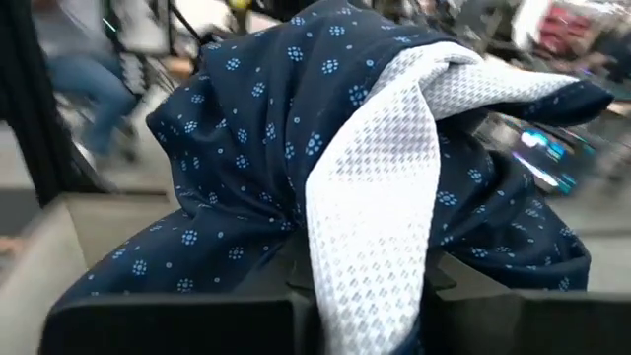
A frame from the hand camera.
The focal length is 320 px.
Relative to the gripper's current aim, how far over and up or down is the dotted garment at x=246, y=247?
[A] left: 3.3 cm, then down: 0.6 cm
[B] right: 3.3 cm, then down: 0.6 cm
Answer:
[A]
I want to know the distance between the gripper fingertips and the white cloth at x=365, y=276.
[A] 2.4 cm
[B] 4.3 cm
Answer:
[B]
What's the range from the camera to the dotted garment at x=246, y=247?
[A] 15.8 cm
[B] 11.2 cm
[C] 22.3 cm
Answer:
[B]
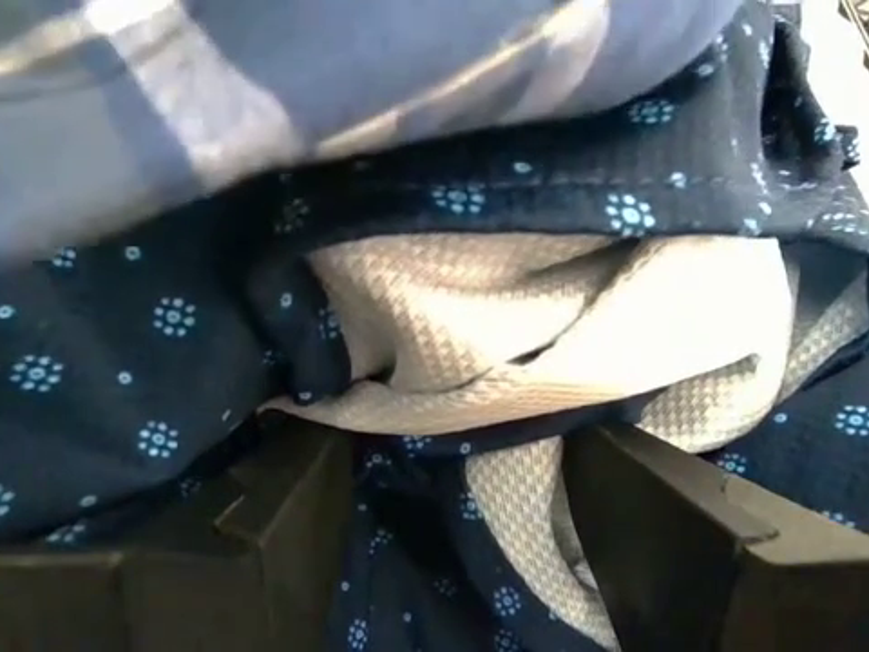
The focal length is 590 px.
Relative to the gripper's current aim, how far over and up or down is the white waffle cloth at x=527, y=526?
Answer:
Right: 1.0 cm, then down: 0.7 cm.
I want to know the distance between the gripper fingertips and the navy dotted garment at x=428, y=542.
[A] 2.1 cm
[B] 6.2 cm
[C] 3.6 cm
Answer:
[A]
What's the range from the camera to the white waffle cloth at x=527, y=526?
[A] 4.9 cm
[B] 18.1 cm
[C] 9.4 cm
Answer:
[C]
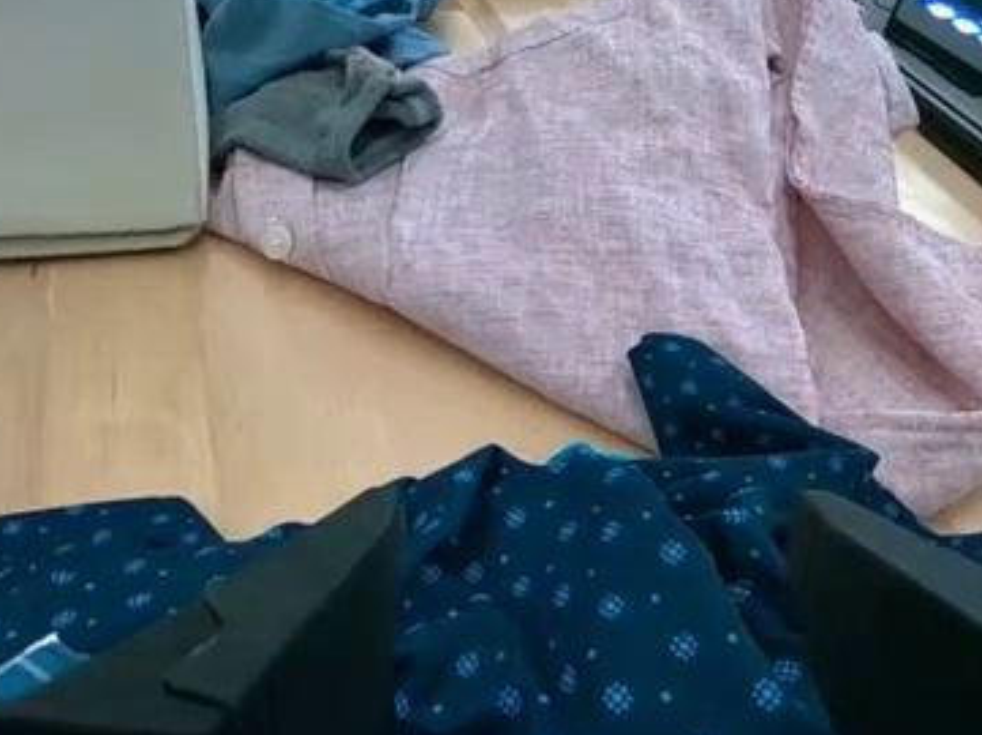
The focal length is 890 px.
Relative to the gripper's current aim, how far over and up or down is the small blue garment at x=303, y=4?
[A] right: 10.4 cm, then down: 7.7 cm
[B] left: 10.4 cm, then up: 7.7 cm
[C] left: 10.4 cm, then down: 7.7 cm
[D] right: 10.4 cm, then up: 7.7 cm
Answer:
[B]
What's the range from the camera to the small blue garment at x=303, y=4?
[A] 39.5 cm
[B] 77.5 cm
[C] 55.3 cm
Answer:
[A]
